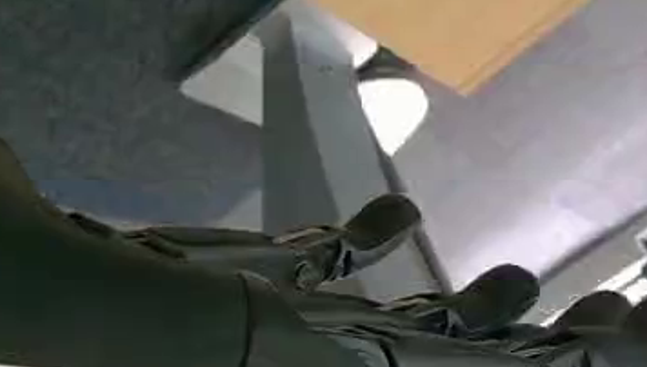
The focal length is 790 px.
[INFO] sensor-to-pixel 66,69 distance: 1.53 m
[INFO] pixel 442,15 distance from viewpoint: 0.55 m
[INFO] measured depth of pixel 228,55: 1.57 m
[INFO] distance between pixel 449,62 and pixel 228,55: 1.02 m
